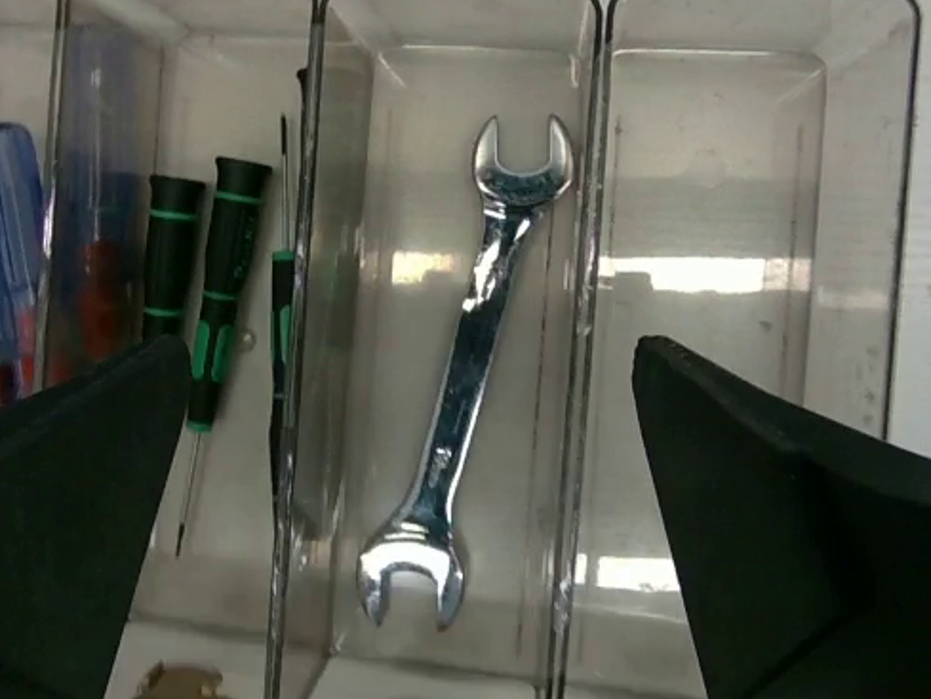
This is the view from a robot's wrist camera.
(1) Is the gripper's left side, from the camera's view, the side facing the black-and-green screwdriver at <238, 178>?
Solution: yes
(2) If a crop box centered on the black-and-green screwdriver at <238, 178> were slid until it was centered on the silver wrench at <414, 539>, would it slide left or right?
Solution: right
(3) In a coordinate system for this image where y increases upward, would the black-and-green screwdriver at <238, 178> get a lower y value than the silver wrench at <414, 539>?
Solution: no
